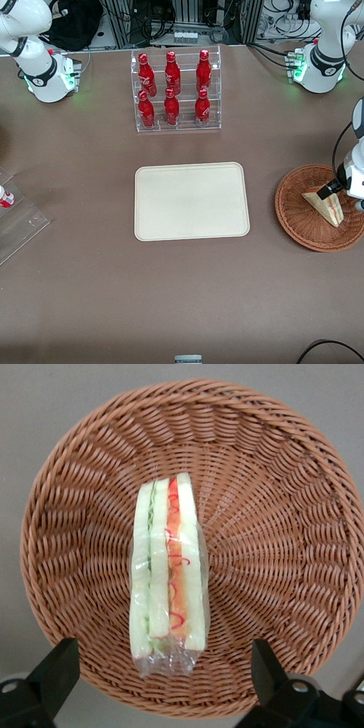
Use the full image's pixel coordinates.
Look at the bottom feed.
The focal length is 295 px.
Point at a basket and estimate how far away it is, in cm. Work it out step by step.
Location: (300, 501)
Edge pixels: (44, 632), (342, 462)
Size in pixels = √((342 − 44)² + (632 − 462)²) = 343 px
True size ≈ 29.0 cm
Distance from the camera = focal length × true size / size in pixels = 295 × 29.0 / 343 = 24.9 cm
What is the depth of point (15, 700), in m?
0.097
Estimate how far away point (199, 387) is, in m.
0.220
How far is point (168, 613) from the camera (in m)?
0.190
